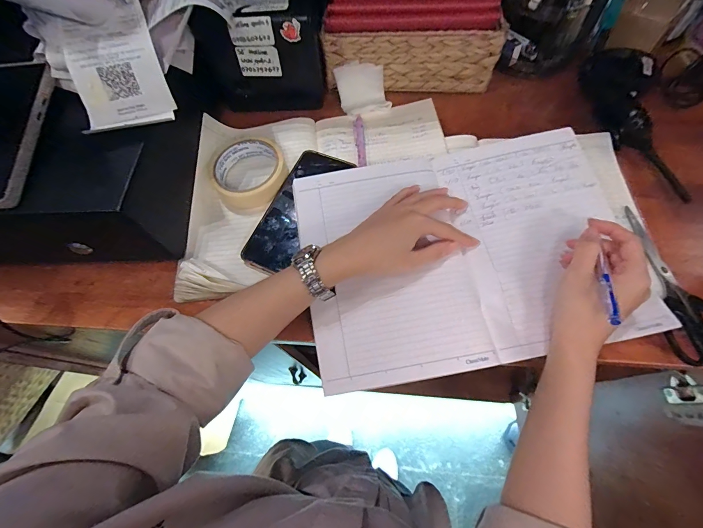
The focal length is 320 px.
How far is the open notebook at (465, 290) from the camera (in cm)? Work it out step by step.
Endpoints: (300, 241), (609, 180)
Physical span ≈ 34.5 cm
Apparent span = sqrt((609 - 300)^2 + (241 - 180)^2) = 315 px
Distance = focal length * physical span / apparent span = 320 * 34.5 / 315 = 35.0 cm
